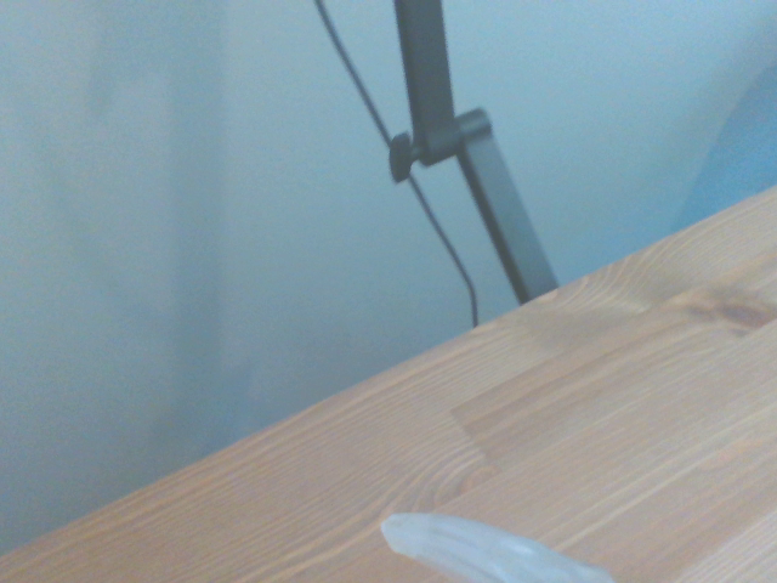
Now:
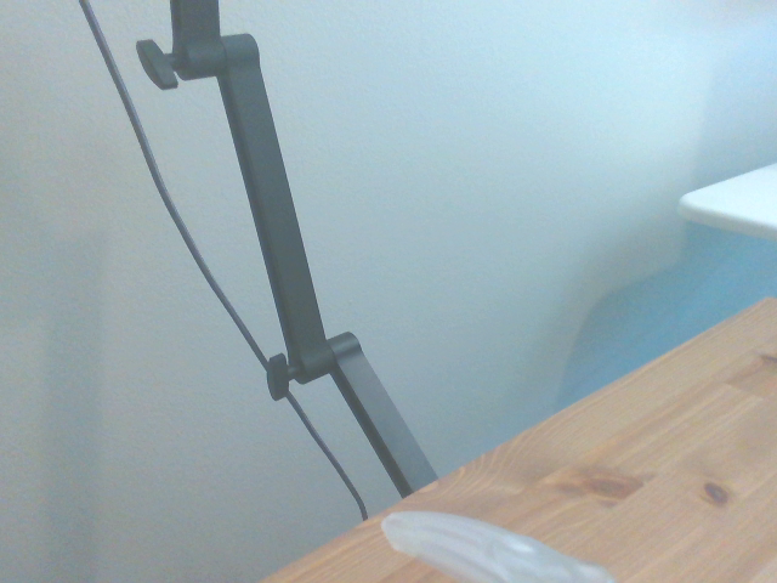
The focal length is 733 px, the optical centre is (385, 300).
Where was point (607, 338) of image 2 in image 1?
[768, 115]
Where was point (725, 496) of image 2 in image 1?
out of view
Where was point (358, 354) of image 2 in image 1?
[488, 136]
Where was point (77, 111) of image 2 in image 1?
out of view
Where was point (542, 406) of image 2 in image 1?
[676, 186]
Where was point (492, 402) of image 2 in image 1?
[622, 180]
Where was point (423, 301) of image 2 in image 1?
[563, 67]
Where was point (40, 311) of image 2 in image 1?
[161, 66]
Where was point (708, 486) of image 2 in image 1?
out of view
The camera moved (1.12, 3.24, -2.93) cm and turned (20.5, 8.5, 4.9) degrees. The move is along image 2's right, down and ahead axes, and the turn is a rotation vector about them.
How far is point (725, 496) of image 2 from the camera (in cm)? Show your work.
In image 1: out of view, so can't triangulate
Depth ≈ 44.3 cm
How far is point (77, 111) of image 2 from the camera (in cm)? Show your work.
In image 1: out of view, so can't triangulate
Depth ≈ 52.1 cm
